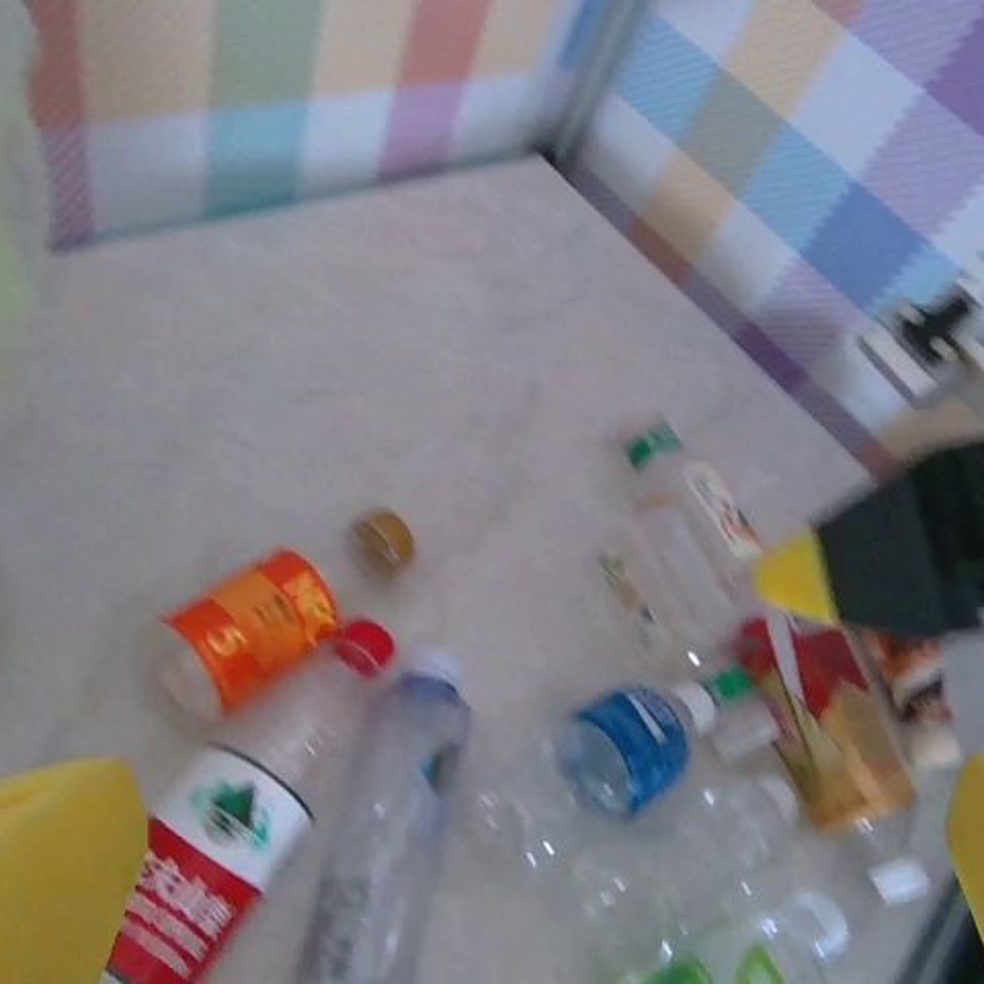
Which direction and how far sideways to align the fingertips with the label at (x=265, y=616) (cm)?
Maybe 13.5 cm to the left.

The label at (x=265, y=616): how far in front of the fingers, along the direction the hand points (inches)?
Something like 10.4 in.

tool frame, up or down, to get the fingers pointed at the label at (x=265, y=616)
It's down in the gripper's frame.

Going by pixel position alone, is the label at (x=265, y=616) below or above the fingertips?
The label at (x=265, y=616) appears above the fingertips in the image.

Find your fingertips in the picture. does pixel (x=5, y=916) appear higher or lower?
Pixel (x=5, y=916) is lower in the picture.

